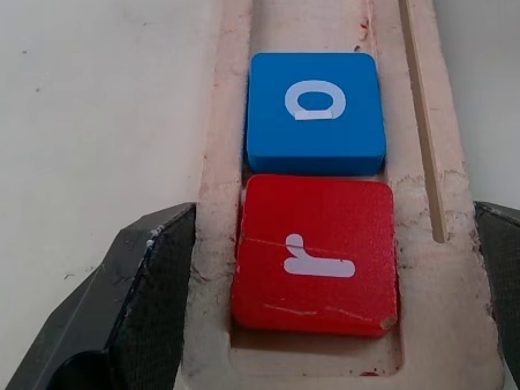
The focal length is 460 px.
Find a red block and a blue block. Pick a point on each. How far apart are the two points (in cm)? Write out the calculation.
Red block: pixel (315, 271), depth ≈ 8.7 cm
Blue block: pixel (315, 118), depth ≈ 10.5 cm
Difference in the image plane ≈ 3.2 cm
Depth difference = 10.5 - 8.7 = 1.8 cm
Distance = √(difference in the image plane² + depth difference²) = √(3.2² + 1.8²) = 3.7 cm
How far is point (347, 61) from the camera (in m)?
0.113
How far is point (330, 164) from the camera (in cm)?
10.1
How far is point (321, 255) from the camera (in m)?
0.088
